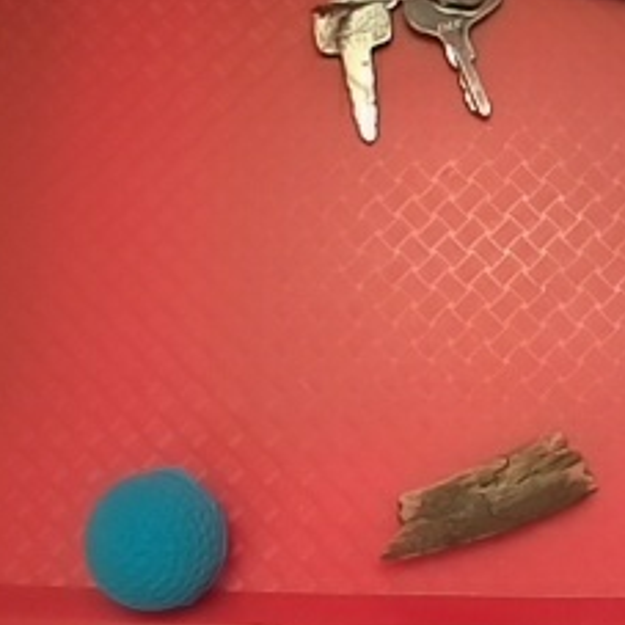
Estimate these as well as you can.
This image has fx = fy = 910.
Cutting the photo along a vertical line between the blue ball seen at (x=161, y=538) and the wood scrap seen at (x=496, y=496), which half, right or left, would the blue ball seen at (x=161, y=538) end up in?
left
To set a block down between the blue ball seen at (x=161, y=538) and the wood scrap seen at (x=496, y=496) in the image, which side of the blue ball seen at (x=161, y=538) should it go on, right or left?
right
